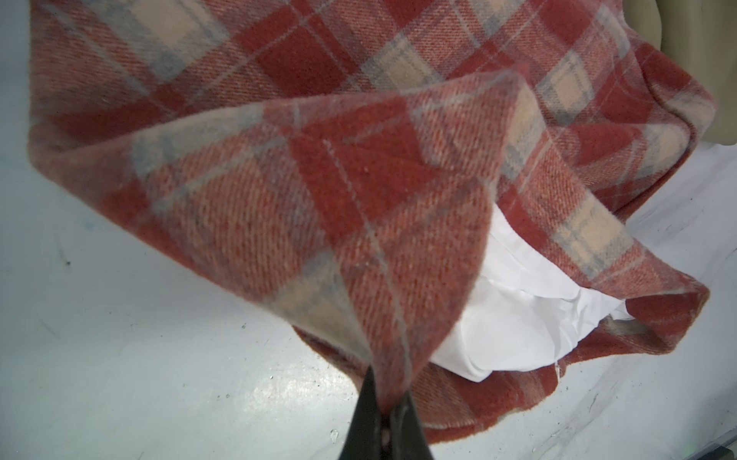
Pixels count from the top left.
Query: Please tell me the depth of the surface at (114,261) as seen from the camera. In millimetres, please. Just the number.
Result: 129
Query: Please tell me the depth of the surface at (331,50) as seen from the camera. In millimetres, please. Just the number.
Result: 150
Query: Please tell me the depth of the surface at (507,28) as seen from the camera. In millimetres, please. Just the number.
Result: 190
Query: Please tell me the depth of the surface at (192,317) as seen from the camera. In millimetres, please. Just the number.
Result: 141
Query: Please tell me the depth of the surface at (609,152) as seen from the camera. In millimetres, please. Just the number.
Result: 214
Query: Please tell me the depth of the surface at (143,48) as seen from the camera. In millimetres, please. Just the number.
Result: 123
